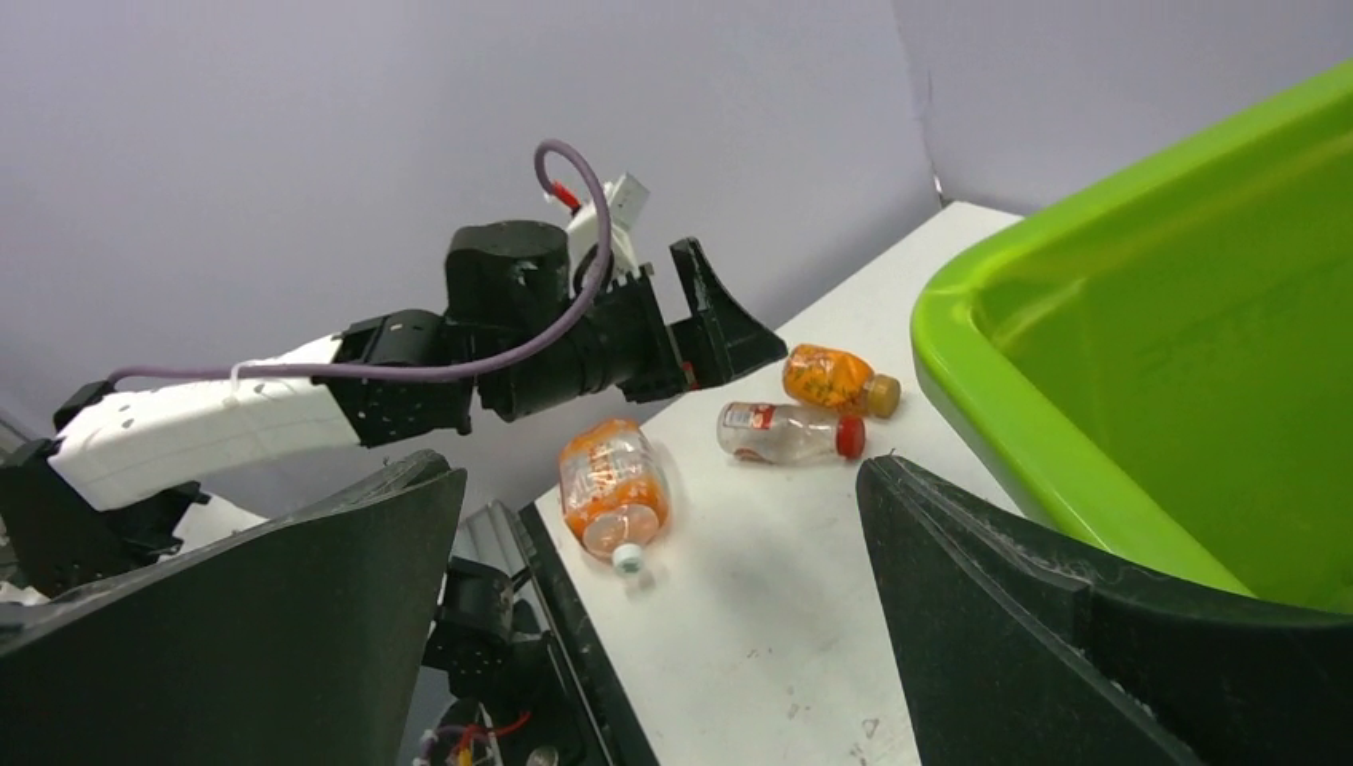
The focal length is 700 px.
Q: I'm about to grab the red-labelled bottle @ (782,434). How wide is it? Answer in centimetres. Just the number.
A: 5.9
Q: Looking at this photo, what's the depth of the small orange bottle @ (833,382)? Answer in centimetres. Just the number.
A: 71.8
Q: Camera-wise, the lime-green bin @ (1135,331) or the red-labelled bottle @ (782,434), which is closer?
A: lime-green bin
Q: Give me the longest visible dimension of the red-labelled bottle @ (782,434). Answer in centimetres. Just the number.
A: 15.1
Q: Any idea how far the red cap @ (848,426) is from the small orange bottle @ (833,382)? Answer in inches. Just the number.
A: 2.4
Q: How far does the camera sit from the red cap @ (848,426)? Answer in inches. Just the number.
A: 26.5
